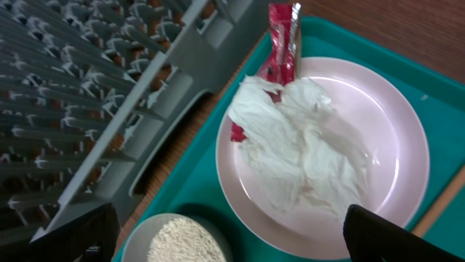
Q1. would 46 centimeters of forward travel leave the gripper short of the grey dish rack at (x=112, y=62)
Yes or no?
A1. no

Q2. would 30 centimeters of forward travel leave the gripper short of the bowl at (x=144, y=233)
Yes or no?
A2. no

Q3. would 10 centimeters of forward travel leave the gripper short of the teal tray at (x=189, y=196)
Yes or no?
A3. yes

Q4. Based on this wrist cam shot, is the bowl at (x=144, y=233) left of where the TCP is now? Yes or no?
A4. yes

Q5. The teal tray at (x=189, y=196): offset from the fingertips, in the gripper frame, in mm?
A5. left: 48; down: 113; forward: 146

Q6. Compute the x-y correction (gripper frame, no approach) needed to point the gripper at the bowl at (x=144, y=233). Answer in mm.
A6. left: 93; down: 133

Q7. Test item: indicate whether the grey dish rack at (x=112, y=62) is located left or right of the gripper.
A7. left

